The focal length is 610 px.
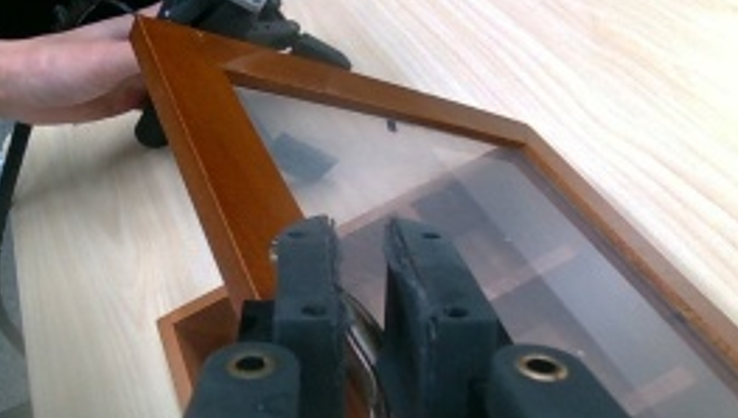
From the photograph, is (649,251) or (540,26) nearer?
(649,251)

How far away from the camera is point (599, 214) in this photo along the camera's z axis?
0.956 ft

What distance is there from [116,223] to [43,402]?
12.4cm

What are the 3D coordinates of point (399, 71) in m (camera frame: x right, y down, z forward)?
(0.020, -0.096, 0.437)

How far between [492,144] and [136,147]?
0.26 meters

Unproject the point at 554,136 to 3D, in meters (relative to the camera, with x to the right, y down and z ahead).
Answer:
(0.109, -0.043, 0.377)

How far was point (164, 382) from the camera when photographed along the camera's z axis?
0.32 metres

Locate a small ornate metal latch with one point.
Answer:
[371, 360]

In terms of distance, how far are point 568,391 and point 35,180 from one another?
456mm

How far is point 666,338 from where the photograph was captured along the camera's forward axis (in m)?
0.25

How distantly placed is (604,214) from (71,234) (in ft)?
1.06

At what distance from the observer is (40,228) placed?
0.40 meters

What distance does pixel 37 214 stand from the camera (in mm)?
410

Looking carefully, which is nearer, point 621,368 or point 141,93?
point 621,368

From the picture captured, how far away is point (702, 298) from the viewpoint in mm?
258

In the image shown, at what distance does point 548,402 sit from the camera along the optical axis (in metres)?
0.07

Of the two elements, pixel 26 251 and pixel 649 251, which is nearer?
pixel 649 251

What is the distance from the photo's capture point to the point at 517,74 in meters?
0.41
